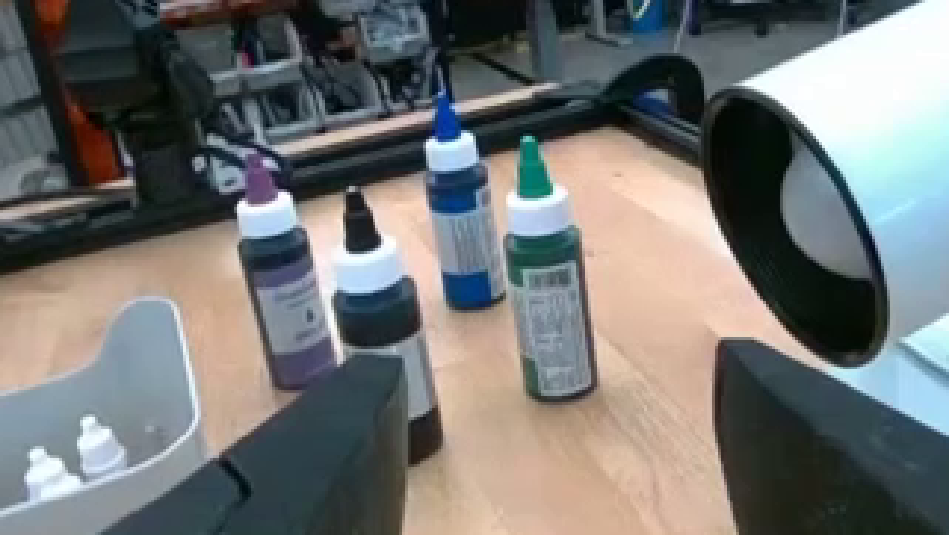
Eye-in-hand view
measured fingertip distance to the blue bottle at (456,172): 0.40 m
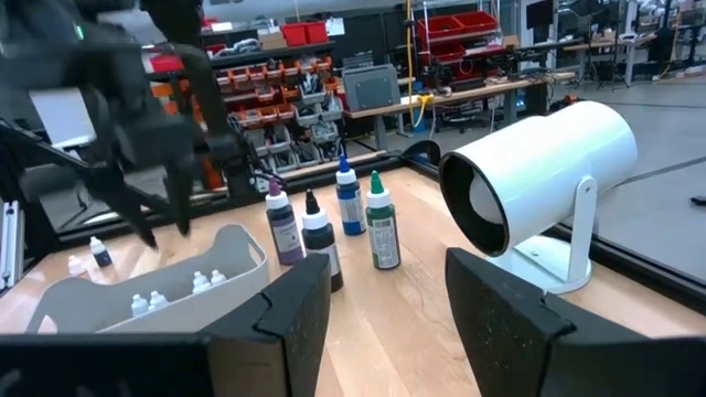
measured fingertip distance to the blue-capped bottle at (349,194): 0.40 m
